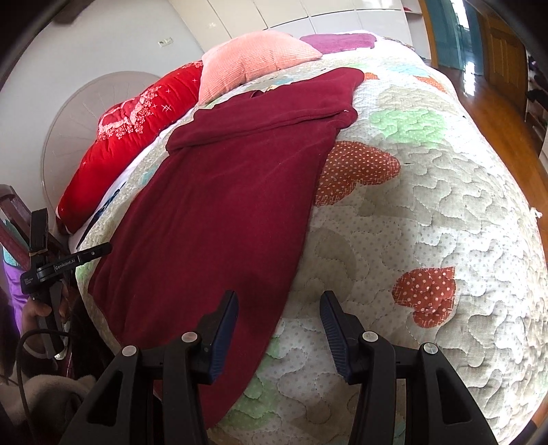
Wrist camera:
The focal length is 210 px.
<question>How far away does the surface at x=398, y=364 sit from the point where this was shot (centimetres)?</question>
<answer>About 6.2 cm.</answer>
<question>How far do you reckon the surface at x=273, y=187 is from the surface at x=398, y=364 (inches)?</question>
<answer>About 6.1 in.</answer>
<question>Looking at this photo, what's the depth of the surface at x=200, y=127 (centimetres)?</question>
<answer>About 33.8 cm.</answer>
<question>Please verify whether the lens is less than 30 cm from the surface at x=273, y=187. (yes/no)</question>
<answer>Yes.</answer>
